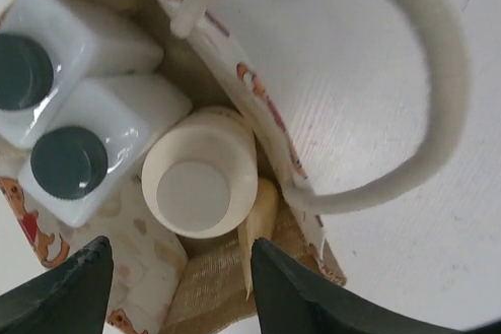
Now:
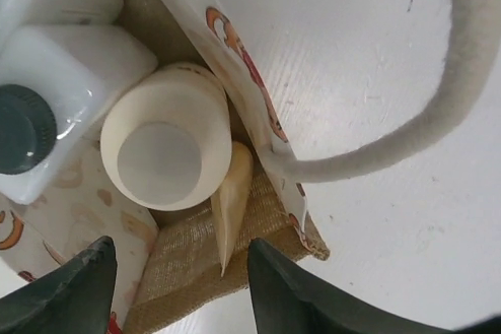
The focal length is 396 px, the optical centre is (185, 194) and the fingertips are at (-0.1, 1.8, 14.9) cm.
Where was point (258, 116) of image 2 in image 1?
[281, 155]
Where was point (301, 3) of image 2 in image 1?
[323, 56]
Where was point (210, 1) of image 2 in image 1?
[241, 58]
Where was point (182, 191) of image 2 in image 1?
[211, 220]
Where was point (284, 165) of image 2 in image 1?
[304, 199]
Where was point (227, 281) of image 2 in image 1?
[251, 304]
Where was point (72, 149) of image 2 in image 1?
[117, 181]
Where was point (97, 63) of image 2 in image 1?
[142, 108]
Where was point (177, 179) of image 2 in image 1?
[208, 209]
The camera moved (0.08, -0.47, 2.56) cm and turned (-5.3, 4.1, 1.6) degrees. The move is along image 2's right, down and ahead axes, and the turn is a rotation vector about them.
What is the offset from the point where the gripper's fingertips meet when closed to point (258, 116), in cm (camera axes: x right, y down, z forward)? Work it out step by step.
Match in image 1: (281, 155)
Lens distortion: small
Corrected for the turn = (281, 155) rotated by (5.3, -4.1, -1.6) degrees = (251, 116)
Shift in x = 251 - 258 = -7 px, too small to triangulate
Depth ~ 20.3 cm
Right of the camera = (x - centre x) * depth / focal length = (258 - 185) * 20.3 / 396 = 3.7 cm
Down from the camera = (y - centre y) * depth / focal length = (116 - 194) * 20.3 / 396 = -4.0 cm
From the fingertips = (right, down, depth) - fingertips = (3.7, -4.0, 20.3) - (-0.1, 1.8, 14.9) = (3.8, -5.8, 5.4) cm
Between the fingers? no
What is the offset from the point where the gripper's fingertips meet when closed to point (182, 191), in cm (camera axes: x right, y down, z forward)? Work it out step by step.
Match in image 1: (211, 220)
Lens distortion: small
Corrected for the turn = (211, 220) rotated by (5.3, -4.1, -1.6) degrees = (183, 183)
Shift in y = 183 - 191 = -8 px, too small to triangulate
Depth ~ 18.8 cm
Right of the camera = (x - centre x) * depth / focal length = (182 - 185) * 18.8 / 396 = -0.1 cm
Down from the camera = (y - centre y) * depth / focal length = (191 - 194) * 18.8 / 396 = -0.1 cm
From the fingertips = (right, down, depth) - fingertips = (-0.1, -0.1, 18.8) - (-0.1, 1.8, 14.9) = (0.0, -1.9, 3.9) cm
Between the fingers? no
